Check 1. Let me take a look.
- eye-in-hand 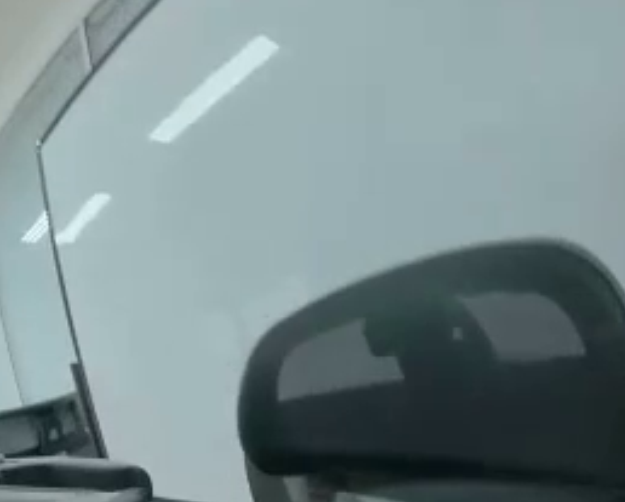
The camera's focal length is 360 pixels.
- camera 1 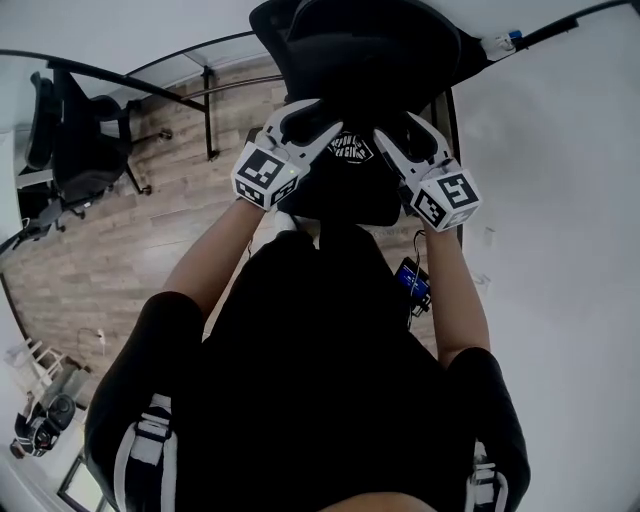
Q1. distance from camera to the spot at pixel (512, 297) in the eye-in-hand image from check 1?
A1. 0.227 m

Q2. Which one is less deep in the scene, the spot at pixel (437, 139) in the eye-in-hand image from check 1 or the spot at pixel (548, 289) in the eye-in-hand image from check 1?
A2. the spot at pixel (548, 289) in the eye-in-hand image from check 1

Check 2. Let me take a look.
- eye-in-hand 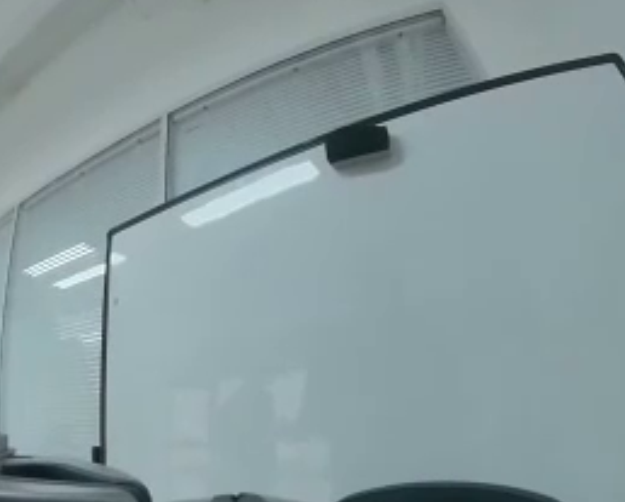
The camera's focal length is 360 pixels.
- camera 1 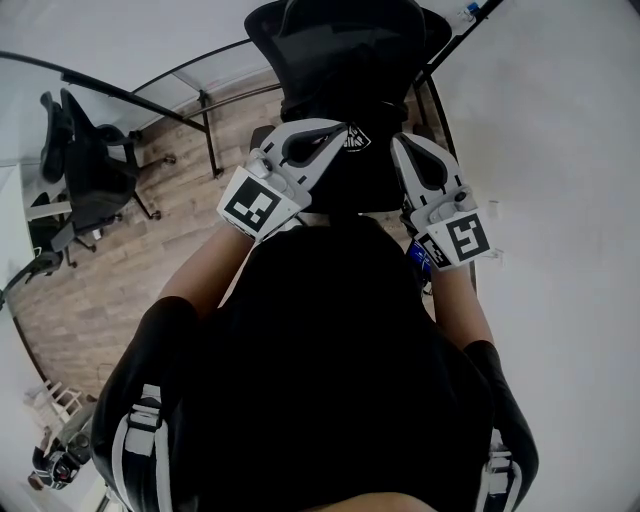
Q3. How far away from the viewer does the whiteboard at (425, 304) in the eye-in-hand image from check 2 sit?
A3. 0.563 m

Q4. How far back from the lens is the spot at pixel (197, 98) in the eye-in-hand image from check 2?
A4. 1.396 m

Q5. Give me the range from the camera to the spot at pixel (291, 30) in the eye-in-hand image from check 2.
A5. 1.360 m

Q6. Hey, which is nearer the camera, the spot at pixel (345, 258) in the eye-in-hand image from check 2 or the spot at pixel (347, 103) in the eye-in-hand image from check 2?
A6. the spot at pixel (345, 258) in the eye-in-hand image from check 2

